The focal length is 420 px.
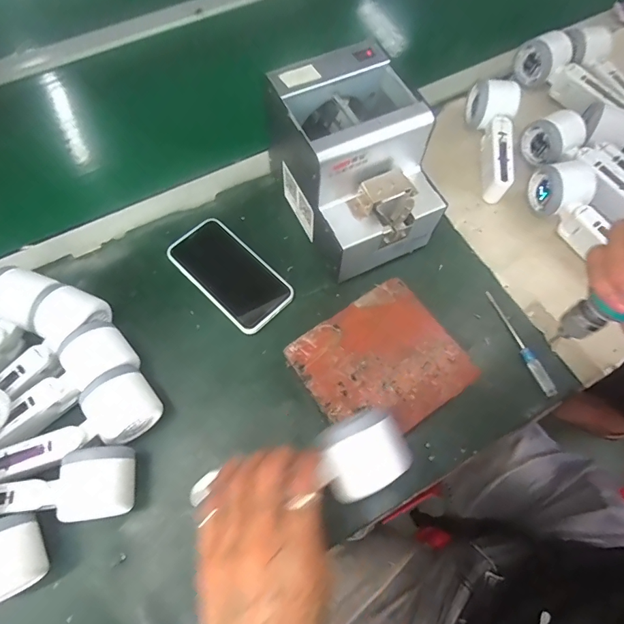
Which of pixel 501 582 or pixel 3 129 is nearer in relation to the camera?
pixel 501 582

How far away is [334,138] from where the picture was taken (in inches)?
14.57

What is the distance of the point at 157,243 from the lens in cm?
49.8

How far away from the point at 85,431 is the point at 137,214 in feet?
0.859

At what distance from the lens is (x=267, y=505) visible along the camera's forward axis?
0.909 ft

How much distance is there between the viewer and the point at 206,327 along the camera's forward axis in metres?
0.452

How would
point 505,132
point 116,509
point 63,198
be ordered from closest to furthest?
1. point 116,509
2. point 505,132
3. point 63,198

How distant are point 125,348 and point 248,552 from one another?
0.239m

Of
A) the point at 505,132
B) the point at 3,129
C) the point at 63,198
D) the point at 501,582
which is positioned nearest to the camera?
the point at 501,582

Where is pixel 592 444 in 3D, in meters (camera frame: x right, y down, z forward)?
(0.724, 0.342, 1.074)

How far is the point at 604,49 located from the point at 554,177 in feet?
0.893

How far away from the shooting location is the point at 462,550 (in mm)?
518

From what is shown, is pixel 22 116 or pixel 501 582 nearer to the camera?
pixel 501 582

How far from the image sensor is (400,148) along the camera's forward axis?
1.375ft

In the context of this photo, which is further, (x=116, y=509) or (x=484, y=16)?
(x=484, y=16)

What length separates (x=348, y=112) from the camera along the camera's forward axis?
1.358 ft

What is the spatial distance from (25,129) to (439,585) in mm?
1144

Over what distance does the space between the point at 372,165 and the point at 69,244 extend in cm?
35.5

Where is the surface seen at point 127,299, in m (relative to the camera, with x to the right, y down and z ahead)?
(-0.209, -0.014, 0.471)

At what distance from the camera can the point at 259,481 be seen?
291 mm

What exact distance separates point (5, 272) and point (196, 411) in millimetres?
242

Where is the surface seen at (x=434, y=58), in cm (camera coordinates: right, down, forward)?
(30.7, -63.1, 103.6)

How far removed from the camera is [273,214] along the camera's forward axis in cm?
51.5
